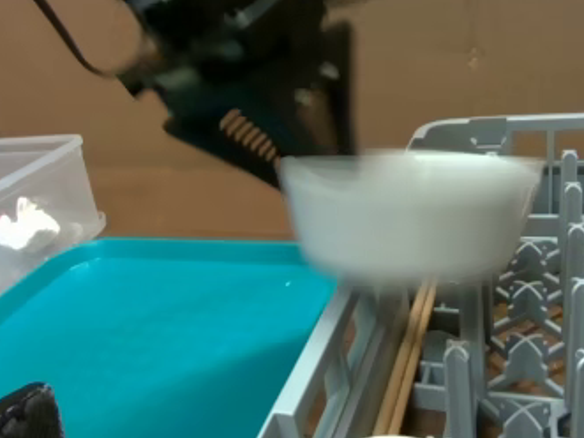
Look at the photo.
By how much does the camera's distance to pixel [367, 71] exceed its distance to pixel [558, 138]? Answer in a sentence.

The extra depth of pixel [367, 71] over pixel [558, 138] is 181 millimeters.

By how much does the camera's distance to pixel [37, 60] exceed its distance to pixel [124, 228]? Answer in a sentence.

The extra depth of pixel [37, 60] over pixel [124, 228] is 156 millimeters.

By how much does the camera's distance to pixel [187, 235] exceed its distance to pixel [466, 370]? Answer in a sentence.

The extra depth of pixel [187, 235] over pixel [466, 370] is 361 millimeters.

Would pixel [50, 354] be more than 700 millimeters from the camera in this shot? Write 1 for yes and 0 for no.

0

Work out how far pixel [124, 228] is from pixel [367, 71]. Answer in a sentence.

distance from pixel [124, 228] to pixel [367, 71] is roughly 317 millimeters

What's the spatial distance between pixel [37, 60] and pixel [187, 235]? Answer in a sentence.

From pixel [37, 60] to pixel [187, 235] it is 392 millimeters.

